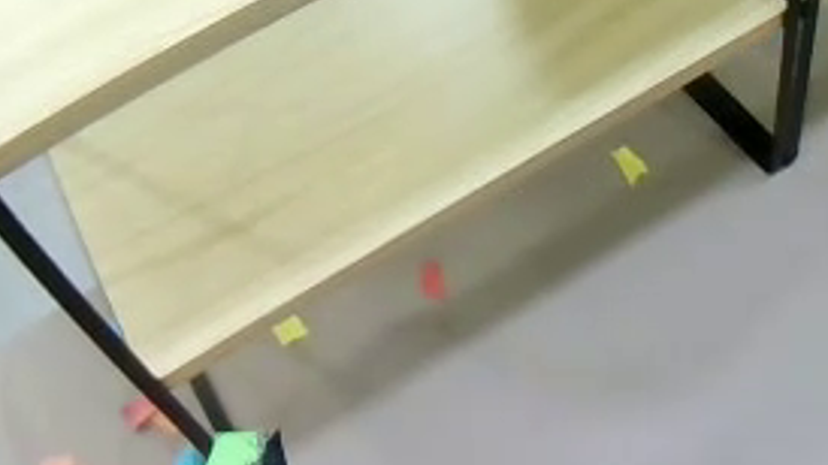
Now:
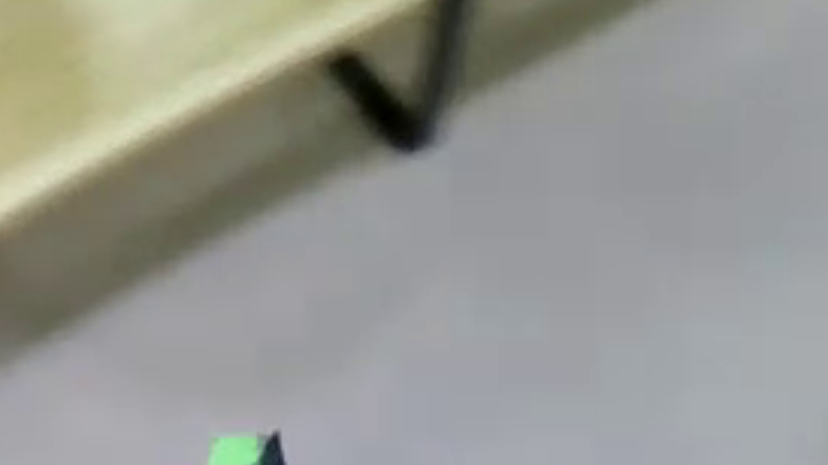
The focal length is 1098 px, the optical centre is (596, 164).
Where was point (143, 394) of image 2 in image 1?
[530, 399]
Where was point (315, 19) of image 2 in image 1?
[671, 52]
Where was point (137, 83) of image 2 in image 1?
[518, 112]
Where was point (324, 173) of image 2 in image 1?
[697, 193]
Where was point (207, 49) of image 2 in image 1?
[579, 79]
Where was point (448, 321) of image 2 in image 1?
[815, 324]
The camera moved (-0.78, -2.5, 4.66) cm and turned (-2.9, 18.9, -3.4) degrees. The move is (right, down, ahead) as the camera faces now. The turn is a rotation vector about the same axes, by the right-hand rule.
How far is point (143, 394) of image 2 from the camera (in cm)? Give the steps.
Same point in image 1: (530, 399)
Lens distortion: too large to triangulate
Estimated depth ≈ 56.3 cm
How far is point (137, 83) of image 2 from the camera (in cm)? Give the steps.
Same point in image 1: (518, 112)
Lens distortion: too large to triangulate
Estimated depth ≈ 48.6 cm
